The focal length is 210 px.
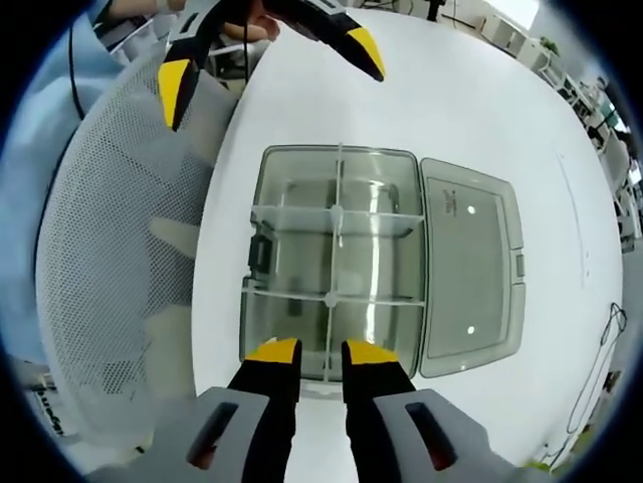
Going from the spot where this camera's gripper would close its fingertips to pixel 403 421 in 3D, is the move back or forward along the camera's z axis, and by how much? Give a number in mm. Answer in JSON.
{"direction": "back", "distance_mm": 83}

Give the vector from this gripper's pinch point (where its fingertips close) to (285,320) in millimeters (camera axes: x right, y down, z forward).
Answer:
(-34, 0, 43)

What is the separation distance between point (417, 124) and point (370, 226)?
0.152 meters

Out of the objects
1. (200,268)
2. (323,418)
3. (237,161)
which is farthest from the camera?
(237,161)

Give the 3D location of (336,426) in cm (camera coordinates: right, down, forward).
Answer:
(1.3, 16.6, 14.5)

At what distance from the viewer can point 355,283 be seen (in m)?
0.171

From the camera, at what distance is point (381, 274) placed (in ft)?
0.560

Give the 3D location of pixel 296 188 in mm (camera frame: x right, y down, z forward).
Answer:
(-23, -53, 191)

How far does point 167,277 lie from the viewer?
0.183 metres

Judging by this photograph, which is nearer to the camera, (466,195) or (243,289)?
(243,289)

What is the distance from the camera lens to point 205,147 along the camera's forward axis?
212 mm

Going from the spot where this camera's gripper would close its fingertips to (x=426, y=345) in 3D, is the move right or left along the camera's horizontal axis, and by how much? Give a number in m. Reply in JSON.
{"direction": "right", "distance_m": 0.070}

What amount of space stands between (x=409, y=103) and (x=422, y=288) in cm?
22.5

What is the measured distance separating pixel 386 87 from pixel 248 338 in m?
0.315

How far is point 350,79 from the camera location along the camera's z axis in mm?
220

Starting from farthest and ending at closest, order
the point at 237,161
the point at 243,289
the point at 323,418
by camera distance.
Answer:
the point at 237,161 → the point at 323,418 → the point at 243,289

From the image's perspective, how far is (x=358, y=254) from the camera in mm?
175

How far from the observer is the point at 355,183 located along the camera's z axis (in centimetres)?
18.7

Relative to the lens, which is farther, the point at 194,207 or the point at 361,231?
the point at 194,207

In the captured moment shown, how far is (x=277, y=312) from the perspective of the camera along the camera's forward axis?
0.171m

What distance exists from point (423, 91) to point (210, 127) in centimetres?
28.7

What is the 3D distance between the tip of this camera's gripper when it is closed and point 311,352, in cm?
4.6

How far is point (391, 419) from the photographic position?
0.144 feet

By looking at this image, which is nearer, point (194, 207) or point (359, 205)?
point (359, 205)

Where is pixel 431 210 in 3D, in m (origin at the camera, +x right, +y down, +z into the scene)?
(0.084, -0.028, 0.148)

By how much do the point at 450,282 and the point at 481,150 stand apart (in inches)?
7.19

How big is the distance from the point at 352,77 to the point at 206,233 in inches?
10.57
